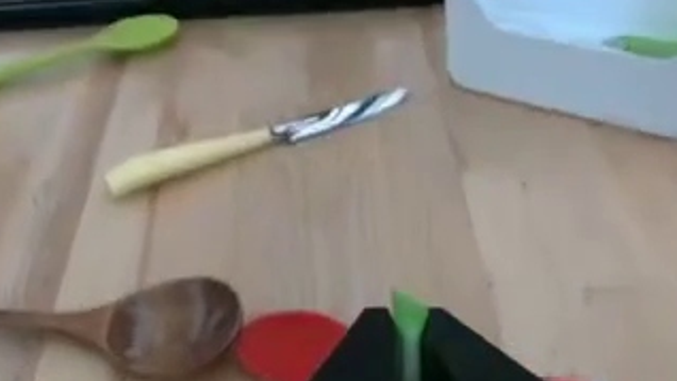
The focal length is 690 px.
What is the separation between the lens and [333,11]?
589mm

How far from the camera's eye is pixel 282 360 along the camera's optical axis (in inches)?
12.80

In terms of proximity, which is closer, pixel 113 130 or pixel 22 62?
pixel 113 130

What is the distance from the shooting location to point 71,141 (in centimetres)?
47.3

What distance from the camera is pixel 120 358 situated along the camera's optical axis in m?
0.330

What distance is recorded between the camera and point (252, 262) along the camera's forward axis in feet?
1.272

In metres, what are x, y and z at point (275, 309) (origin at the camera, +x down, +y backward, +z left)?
(0.063, -0.363, 0.033)

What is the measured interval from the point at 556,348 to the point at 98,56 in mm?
411

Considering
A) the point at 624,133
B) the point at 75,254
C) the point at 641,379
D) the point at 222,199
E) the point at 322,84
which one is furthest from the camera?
the point at 322,84

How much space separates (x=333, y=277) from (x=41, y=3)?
38.2cm

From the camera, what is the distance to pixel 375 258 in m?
0.386

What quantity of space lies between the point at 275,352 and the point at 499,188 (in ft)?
0.588

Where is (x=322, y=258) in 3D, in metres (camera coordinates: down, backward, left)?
(0.039, -0.388, 0.009)

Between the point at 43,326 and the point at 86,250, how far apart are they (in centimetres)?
6.1

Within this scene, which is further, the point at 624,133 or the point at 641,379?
the point at 624,133

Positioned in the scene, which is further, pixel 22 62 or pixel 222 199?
pixel 22 62

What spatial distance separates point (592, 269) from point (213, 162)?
0.240 meters

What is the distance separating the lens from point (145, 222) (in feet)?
1.357

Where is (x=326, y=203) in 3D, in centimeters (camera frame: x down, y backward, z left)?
(0.8, -42.1, 0.7)

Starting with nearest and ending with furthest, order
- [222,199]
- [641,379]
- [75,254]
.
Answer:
[641,379], [75,254], [222,199]

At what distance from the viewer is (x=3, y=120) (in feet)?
1.623

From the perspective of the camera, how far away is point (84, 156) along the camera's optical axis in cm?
46.1

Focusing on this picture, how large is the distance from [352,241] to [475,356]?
312 mm
